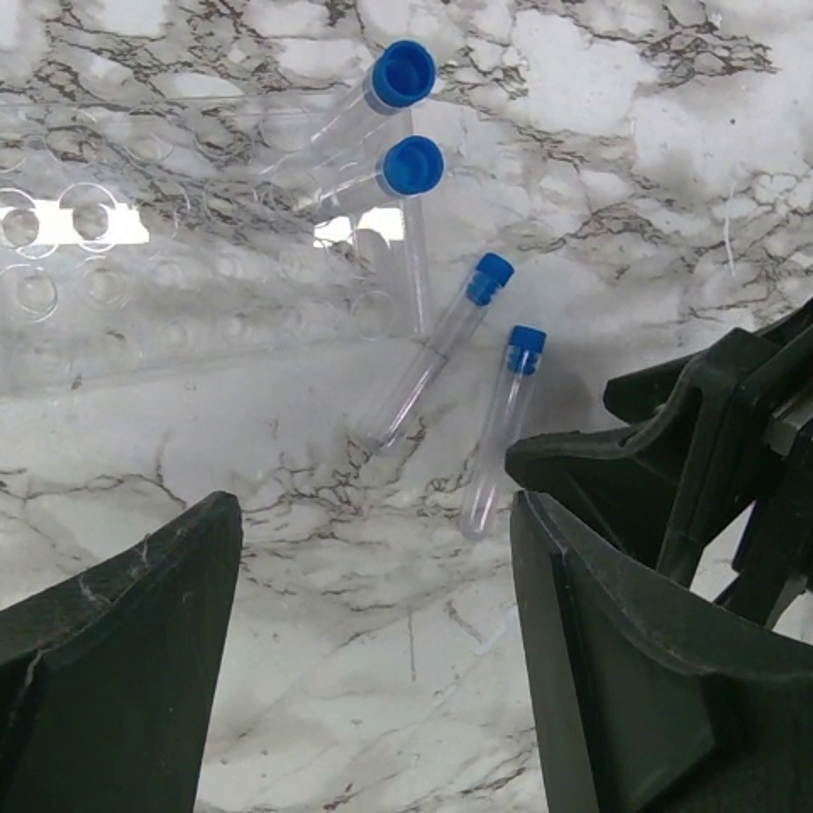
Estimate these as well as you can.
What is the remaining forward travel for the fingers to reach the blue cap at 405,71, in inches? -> approx. 3.3 inches
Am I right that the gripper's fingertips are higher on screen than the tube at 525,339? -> no
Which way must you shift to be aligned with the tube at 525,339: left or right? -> right
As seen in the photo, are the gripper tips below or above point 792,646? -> above
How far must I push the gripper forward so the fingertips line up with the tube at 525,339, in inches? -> approx. 4.8 inches
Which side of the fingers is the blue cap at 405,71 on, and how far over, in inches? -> 0.2 inches right
